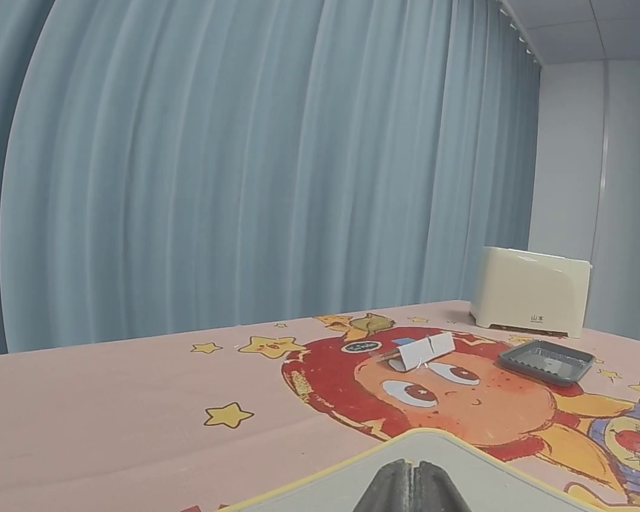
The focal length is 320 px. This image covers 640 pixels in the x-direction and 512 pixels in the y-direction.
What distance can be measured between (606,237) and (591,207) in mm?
292

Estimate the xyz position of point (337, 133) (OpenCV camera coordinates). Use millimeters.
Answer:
(51, -450, 1153)

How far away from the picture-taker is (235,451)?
7.12 inches

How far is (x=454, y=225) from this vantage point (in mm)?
1681

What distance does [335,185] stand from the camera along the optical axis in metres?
1.16

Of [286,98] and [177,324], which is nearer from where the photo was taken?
[177,324]

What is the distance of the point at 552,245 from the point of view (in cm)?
228.5

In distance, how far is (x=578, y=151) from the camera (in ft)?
7.00

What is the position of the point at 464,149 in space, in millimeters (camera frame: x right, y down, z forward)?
(807, -650, 1691)

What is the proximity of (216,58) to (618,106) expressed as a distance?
302.9cm

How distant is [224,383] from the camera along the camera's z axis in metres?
0.28

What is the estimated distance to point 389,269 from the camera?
53.52 inches

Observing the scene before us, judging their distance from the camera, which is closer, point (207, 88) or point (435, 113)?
point (207, 88)

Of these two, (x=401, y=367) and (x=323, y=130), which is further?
(x=323, y=130)

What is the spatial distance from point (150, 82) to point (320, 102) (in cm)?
54.4

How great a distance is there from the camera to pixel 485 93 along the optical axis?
1.80 metres

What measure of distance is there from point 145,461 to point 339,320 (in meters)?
0.40
